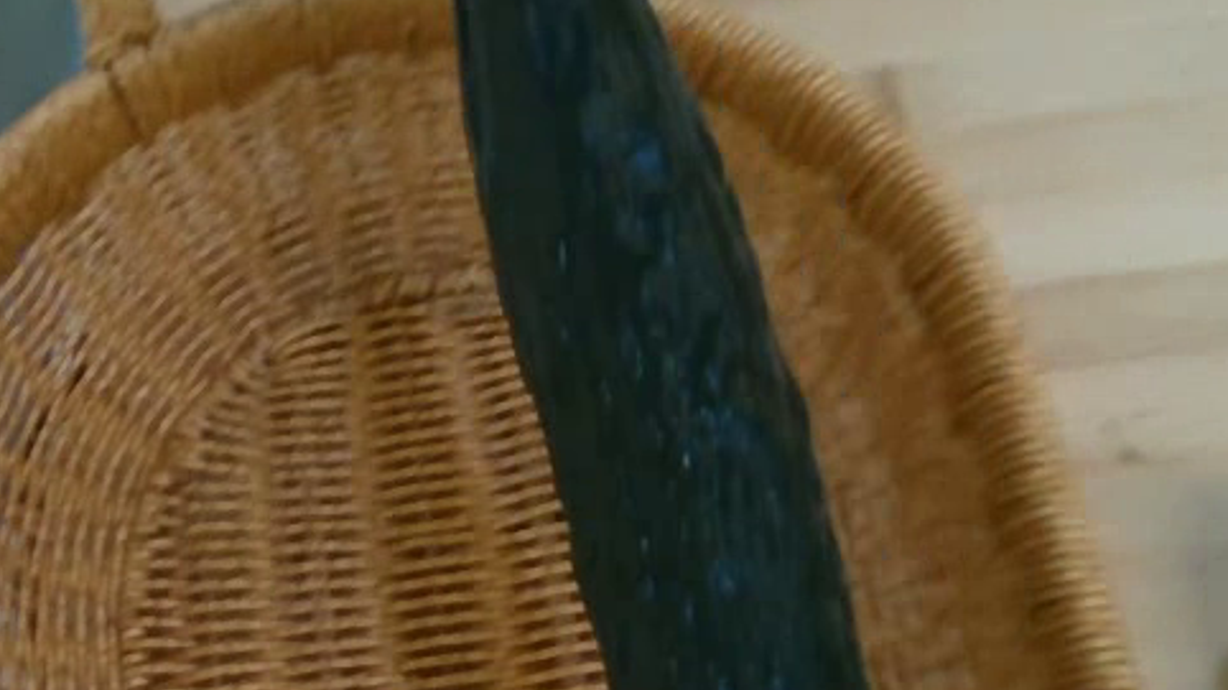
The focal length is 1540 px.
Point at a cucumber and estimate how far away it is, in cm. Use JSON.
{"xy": [630, 281], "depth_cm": 16.0}
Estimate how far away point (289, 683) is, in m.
0.385
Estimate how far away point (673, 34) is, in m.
0.349
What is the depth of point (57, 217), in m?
0.380
